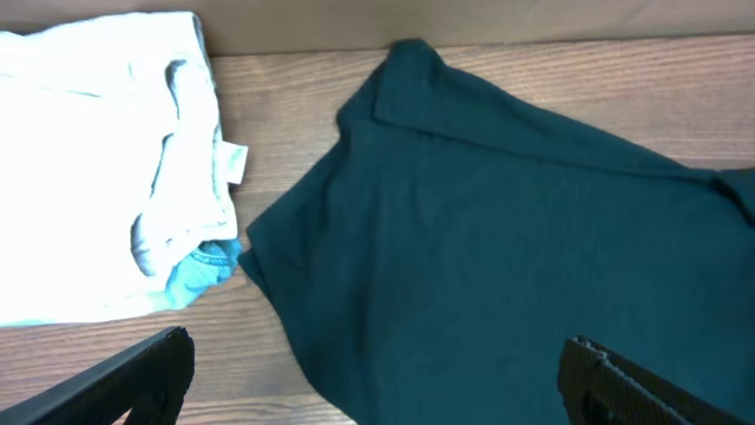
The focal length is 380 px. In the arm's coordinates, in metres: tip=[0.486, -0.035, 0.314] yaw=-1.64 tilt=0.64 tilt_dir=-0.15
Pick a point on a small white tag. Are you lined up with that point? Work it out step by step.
Small white tag: at (231, 152)
Going straight down, the gripper lands at: (357, 300)
Gap right in the image ≈ -0.124 m
Gap up in the image ≈ 0.138 m
Image right, in the arm's axes = (cos(yaw), sin(yaw)) = (cos(-1.64), sin(-1.64)) = (-0.069, -0.998)
Image up, in the arm's axes = (-sin(yaw), cos(yaw)) = (0.998, -0.069)
Move = gap right * image right + gap up * image up = -0.124 * (-0.069, -0.998) + 0.138 * (0.998, -0.069) = (0.146, 0.114) m
Target = tip + move = (0.486, -0.035) + (0.146, 0.114) = (0.632, 0.079) m
Length of the move = sqrt(0.146^2 + 0.114^2) = 0.185 m
Lined up (within 0.02 m)? 0.185 >= 0.02, so no
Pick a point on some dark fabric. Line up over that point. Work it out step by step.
Dark fabric: at (486, 234)
Going straight down, the gripper lands at: (357, 300)
Gap right in the image ≈ 0.142 m
Gap up in the image ≈ 0.073 m
Image right, in the arm's axes = (cos(yaw), sin(yaw)) = (cos(-1.64), sin(-1.64)) = (-0.069, -0.998)
Image up, in the arm's axes = (-sin(yaw), cos(yaw)) = (0.998, -0.069)
Move = gap right * image right + gap up * image up = 0.142 * (-0.069, -0.998) + 0.073 * (0.998, -0.069) = (0.063, -0.147) m
Target = tip + move = (0.486, -0.035) + (0.063, -0.147) = (0.549, -0.182) m
Length of the move = sqrt(0.063^2 + (-0.147)^2) = 0.160 m
Lined up before moving (within 0.02 m)? 0.160 >= 0.02, so no
